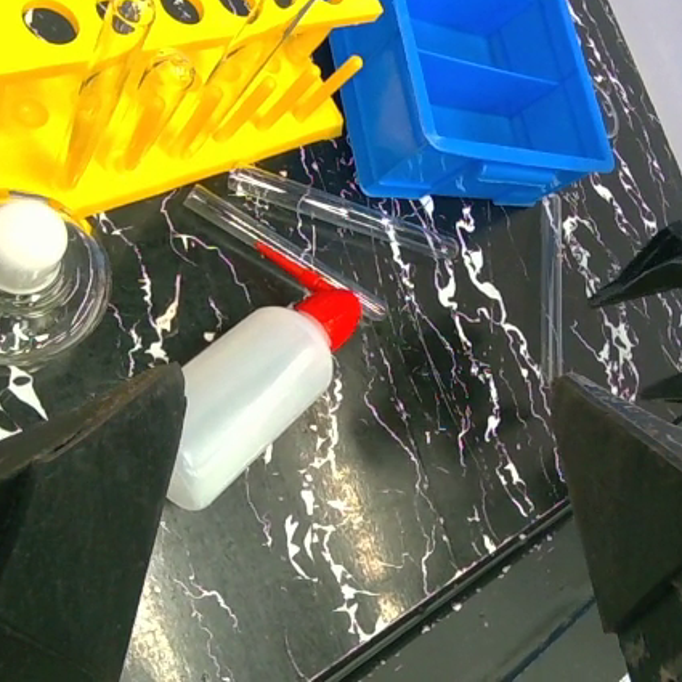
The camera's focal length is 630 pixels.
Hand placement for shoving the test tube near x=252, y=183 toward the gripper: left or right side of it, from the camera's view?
Left
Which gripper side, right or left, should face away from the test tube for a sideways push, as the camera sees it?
Right
